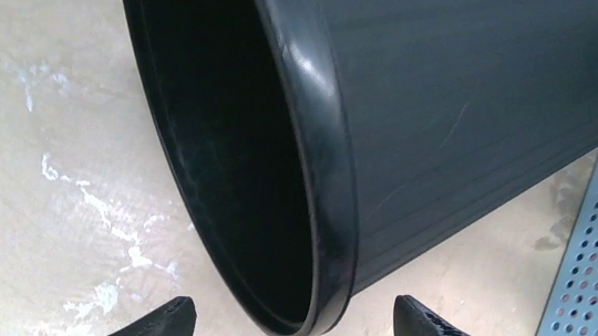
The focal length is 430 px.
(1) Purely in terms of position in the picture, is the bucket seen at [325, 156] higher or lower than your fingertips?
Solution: In the picture, the bucket seen at [325, 156] appears higher than the fingertips.
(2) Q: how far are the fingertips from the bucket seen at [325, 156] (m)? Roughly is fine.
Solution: Around 0.06 m, I'd say.
